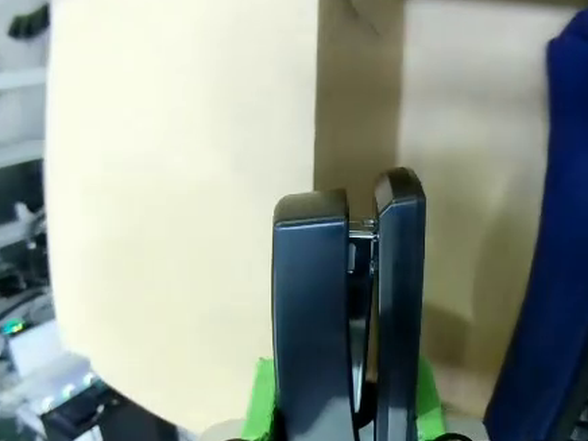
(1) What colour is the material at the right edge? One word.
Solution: Blue
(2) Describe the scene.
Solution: A black stapler is seen close up, upright in the frame, with bits of bright green at its lower sides. Behind it are a pale cream surface and a tan area, with dark blue material along the right edge. The left side shows a blurry, cluttered background with a small green light.
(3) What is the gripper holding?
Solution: It is holding a black stapler.
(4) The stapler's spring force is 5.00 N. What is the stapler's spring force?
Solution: 5.00 N
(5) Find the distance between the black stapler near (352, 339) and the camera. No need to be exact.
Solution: Around 11 cm
